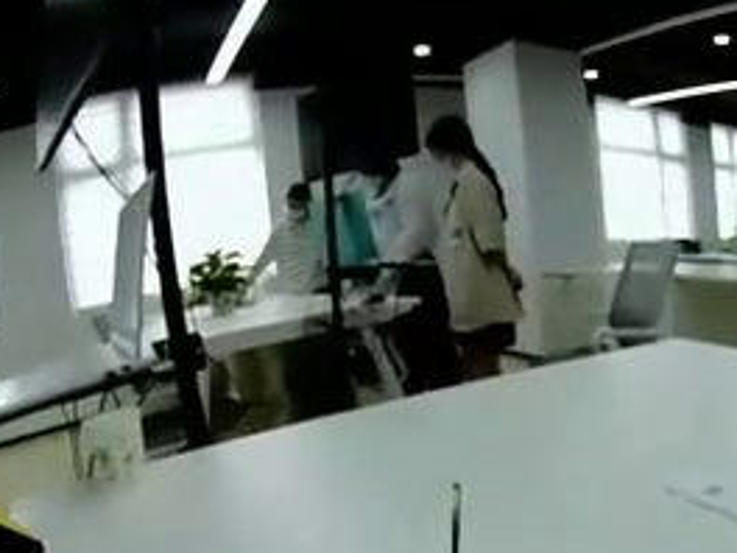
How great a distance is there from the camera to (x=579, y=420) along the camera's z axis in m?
0.642

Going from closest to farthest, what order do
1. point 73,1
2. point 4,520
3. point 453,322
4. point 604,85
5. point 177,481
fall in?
point 4,520, point 177,481, point 73,1, point 453,322, point 604,85

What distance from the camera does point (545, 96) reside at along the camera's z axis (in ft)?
12.550

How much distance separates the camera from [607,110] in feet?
16.752

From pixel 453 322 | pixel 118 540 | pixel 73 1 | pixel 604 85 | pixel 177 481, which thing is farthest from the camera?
pixel 604 85

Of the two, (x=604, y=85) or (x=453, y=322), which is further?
(x=604, y=85)

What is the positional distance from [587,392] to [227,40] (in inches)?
135.85

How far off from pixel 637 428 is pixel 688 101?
5.853 meters

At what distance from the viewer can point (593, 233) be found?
4.025 metres

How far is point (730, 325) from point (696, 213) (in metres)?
2.900

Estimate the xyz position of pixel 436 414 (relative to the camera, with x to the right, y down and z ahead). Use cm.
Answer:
(8.7, 17.5, 73.1)

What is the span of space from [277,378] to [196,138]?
2.197 m

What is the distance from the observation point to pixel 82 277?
3912mm

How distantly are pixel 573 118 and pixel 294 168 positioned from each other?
6.789 feet

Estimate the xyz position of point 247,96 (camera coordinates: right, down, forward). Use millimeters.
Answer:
(-940, -1422, 4363)

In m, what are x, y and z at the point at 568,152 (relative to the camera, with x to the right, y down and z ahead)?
(1.342, -0.920, 3.908)

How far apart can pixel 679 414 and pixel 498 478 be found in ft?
0.922

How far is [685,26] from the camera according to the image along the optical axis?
367.6 cm

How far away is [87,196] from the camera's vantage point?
3.941 meters

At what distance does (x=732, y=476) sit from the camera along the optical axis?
0.434 m

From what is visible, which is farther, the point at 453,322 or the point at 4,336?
the point at 4,336

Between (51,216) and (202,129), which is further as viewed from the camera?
(202,129)

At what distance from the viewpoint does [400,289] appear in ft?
8.136
